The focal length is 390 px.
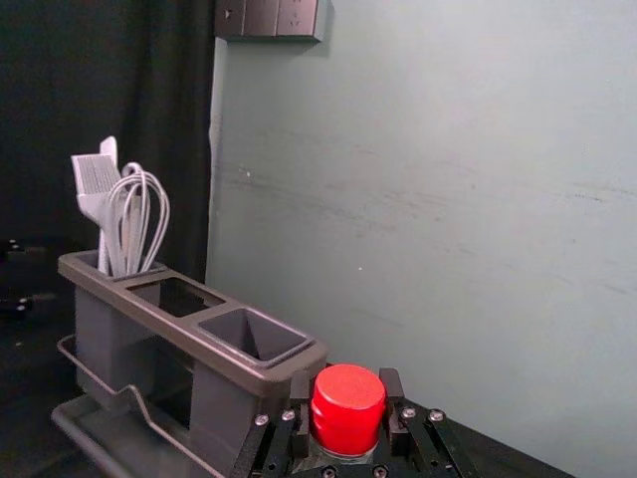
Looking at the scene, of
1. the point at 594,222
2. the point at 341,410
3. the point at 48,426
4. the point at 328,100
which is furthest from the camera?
the point at 328,100

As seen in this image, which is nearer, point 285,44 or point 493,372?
point 493,372

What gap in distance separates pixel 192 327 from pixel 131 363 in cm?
12.5

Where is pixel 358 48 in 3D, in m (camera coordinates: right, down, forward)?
(0.079, -0.367, 0.745)

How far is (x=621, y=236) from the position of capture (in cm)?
58.2

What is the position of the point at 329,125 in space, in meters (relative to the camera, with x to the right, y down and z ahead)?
(0.025, -0.233, 0.800)

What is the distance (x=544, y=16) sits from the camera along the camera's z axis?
0.59 metres

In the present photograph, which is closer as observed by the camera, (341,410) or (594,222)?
(341,410)

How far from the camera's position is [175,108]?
34.61 inches

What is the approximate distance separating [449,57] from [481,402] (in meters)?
0.63

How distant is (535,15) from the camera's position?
597 millimetres

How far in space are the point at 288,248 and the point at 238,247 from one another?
0.486 ft

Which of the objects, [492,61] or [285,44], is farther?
[285,44]

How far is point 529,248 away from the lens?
2.128ft

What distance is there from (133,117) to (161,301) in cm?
67.1

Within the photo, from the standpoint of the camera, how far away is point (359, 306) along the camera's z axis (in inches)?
32.55

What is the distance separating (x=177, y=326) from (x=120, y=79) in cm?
75.1

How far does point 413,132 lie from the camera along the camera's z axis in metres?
0.72

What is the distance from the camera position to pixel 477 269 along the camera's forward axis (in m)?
0.70

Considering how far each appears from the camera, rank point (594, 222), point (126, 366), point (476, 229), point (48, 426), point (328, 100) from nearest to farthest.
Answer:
1. point (126, 366)
2. point (48, 426)
3. point (594, 222)
4. point (476, 229)
5. point (328, 100)

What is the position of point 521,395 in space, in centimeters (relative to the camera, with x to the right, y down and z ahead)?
(36.2, 27.7, 69.1)

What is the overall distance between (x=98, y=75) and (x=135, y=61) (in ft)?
0.27

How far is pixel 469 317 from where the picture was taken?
2.351 ft
